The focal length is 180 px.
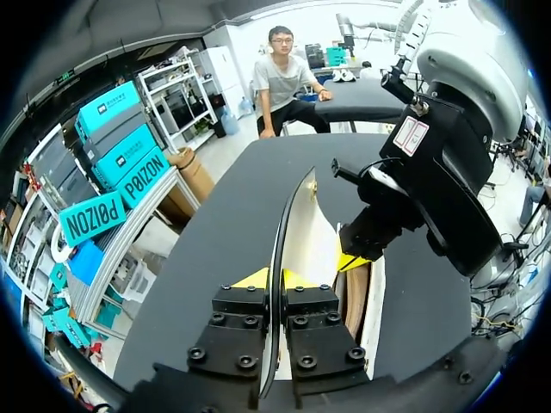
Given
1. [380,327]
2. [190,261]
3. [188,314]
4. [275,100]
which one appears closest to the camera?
[380,327]

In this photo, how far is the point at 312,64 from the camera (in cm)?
320.3

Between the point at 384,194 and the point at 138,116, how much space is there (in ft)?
3.488

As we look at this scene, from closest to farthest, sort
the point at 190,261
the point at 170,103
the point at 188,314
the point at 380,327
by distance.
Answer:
the point at 380,327 < the point at 188,314 < the point at 190,261 < the point at 170,103

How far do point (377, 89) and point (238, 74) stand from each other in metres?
3.894

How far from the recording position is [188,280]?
13.65 inches

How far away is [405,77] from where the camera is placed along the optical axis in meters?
0.061

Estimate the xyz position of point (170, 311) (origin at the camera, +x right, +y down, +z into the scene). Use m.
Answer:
(-0.224, 0.230, 0.294)

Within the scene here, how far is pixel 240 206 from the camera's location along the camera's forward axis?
47.5cm

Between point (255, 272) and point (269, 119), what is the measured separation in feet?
4.042

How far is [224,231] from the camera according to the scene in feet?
1.402

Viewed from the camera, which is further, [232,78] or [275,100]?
[232,78]

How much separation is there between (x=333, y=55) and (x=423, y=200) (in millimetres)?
4554

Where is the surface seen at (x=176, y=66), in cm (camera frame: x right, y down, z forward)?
(-174.0, -242.5, 214.5)

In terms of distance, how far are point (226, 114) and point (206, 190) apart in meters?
2.636

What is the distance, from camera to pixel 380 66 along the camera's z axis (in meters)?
2.683

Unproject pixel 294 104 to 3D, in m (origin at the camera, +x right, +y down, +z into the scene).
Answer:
(0.164, -0.837, 1.354)

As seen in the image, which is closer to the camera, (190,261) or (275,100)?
(190,261)

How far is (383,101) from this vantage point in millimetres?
836

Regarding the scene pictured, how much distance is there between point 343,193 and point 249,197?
0.811 ft

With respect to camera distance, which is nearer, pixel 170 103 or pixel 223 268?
pixel 223 268

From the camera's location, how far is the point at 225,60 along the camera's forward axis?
10.303 ft

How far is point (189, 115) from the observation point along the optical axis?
2.785 m
